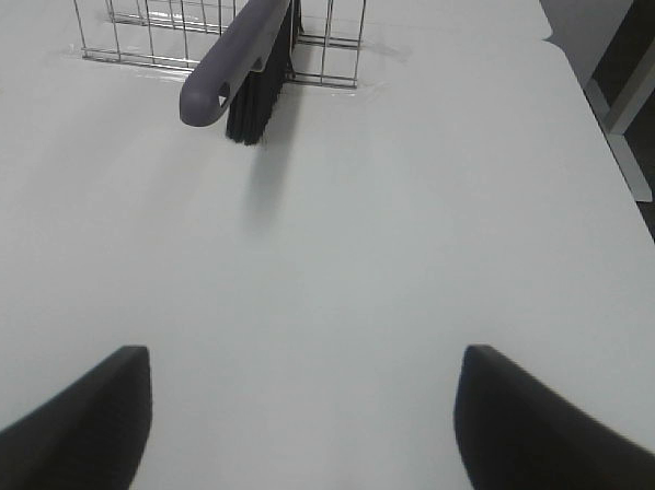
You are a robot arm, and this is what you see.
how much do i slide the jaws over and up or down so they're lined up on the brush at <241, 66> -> left: 30 mm / up: 56 mm
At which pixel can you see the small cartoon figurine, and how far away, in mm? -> I can't answer that: there isn't a small cartoon figurine in the photo.
